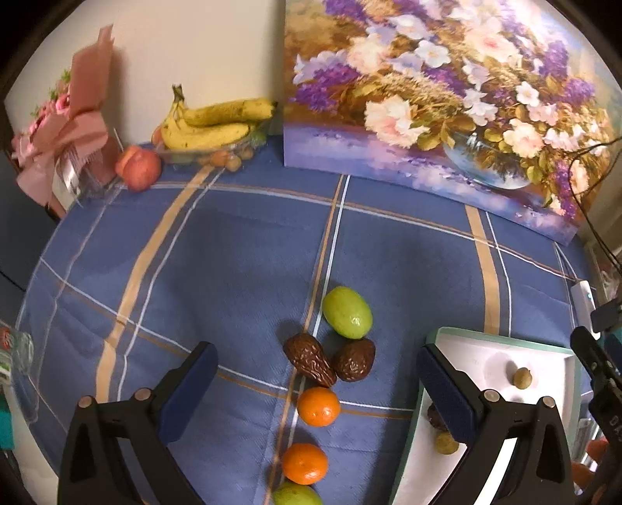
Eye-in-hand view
Prompt: How wide is the green fruit at (x=346, y=311) from the gripper's point of view (cm)?
Response: 4.8

Prompt: Let me know the depth of the white tray at (x=491, y=358). In cm, please.
Response: 19.8

